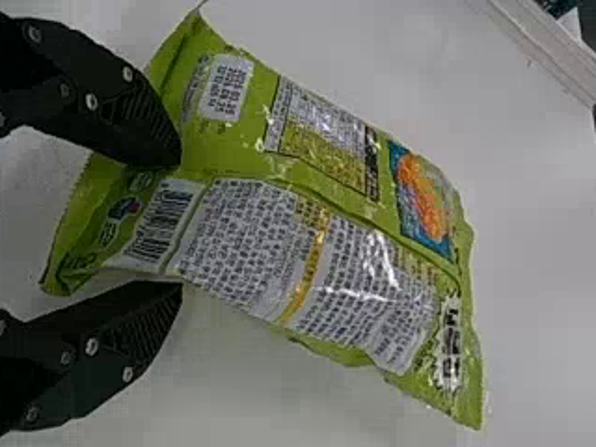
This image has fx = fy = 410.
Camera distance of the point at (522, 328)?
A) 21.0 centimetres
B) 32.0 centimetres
B
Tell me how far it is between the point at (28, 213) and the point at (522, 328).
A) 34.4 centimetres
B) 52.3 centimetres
A
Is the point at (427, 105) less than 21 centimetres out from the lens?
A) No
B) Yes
A
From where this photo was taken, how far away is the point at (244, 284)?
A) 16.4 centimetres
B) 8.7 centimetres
A
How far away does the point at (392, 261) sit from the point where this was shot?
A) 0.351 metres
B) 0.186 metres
B
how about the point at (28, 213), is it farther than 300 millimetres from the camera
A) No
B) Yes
A
